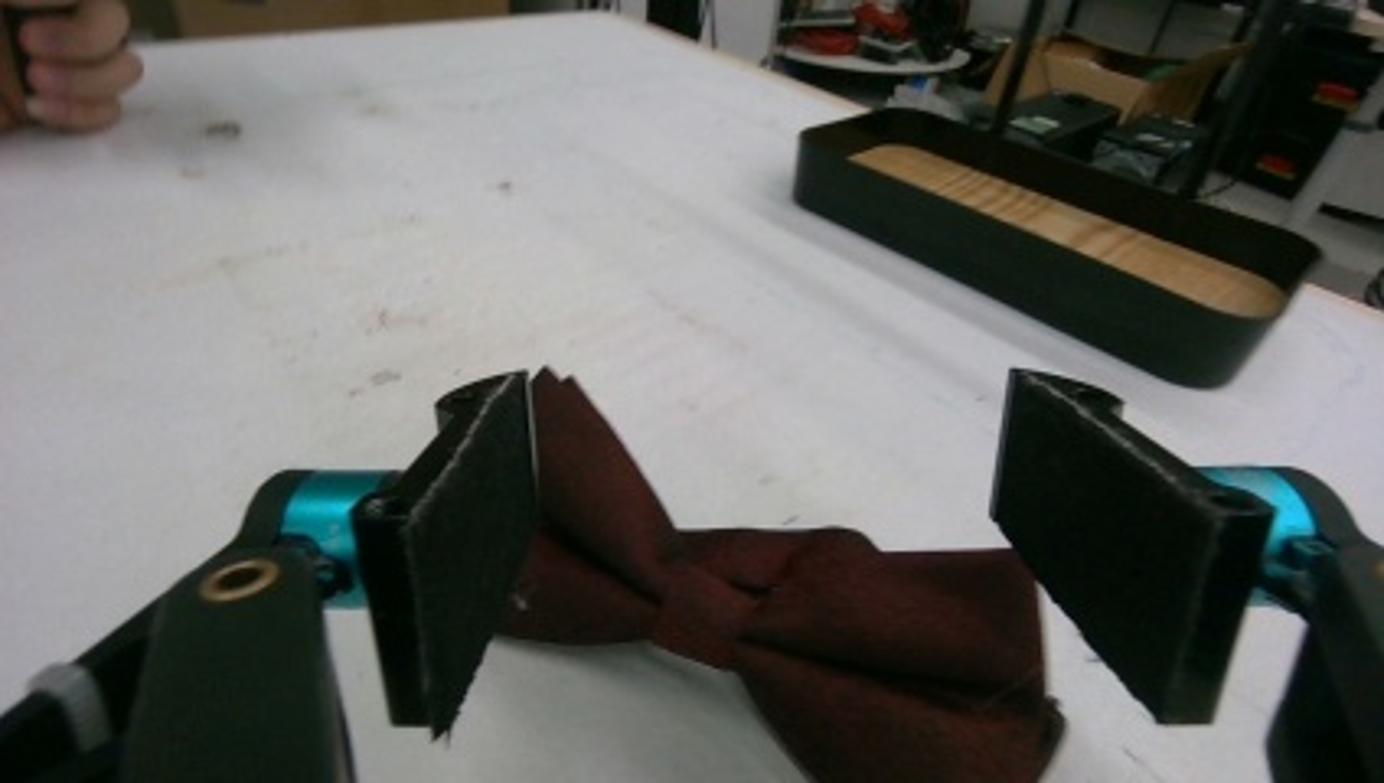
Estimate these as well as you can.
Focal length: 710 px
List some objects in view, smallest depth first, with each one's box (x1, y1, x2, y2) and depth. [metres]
dark red bow tie: [503, 372, 1061, 783], 0.125 m
black tray: [793, 108, 1319, 388], 0.242 m
cardboard box: [986, 36, 1250, 121], 2.035 m

